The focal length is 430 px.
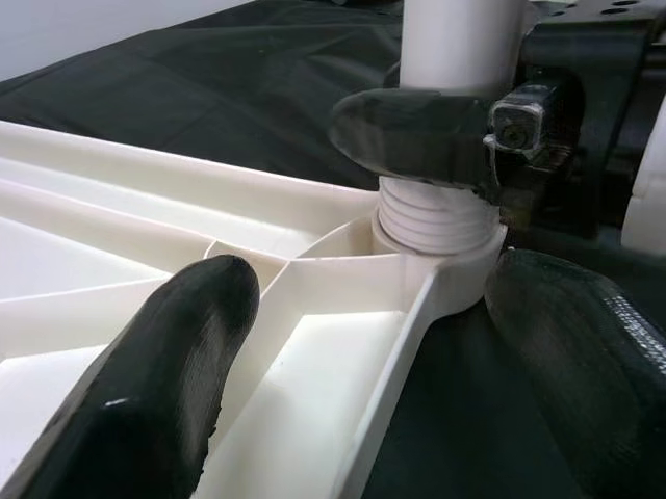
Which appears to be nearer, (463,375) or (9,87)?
(463,375)

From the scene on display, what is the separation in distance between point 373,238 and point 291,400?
0.220 feet

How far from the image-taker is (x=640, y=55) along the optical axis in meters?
0.090

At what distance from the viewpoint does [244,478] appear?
0.120 meters

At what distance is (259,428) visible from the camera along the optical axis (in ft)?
0.430

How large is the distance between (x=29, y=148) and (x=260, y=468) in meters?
0.261

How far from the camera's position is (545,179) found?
0.337 ft

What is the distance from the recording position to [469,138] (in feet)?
0.331

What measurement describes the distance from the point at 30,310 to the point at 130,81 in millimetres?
324

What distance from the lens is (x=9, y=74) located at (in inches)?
17.76

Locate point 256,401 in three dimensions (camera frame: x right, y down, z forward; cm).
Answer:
(-2.7, 5.1, 13.9)

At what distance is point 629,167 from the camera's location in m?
0.098

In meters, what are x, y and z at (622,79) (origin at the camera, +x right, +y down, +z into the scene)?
(0.062, -0.037, 0.092)

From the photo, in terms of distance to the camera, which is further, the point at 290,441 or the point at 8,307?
the point at 8,307

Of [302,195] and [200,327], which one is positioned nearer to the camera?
[200,327]

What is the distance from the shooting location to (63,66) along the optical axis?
18.91 inches

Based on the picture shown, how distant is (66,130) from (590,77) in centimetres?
37.0
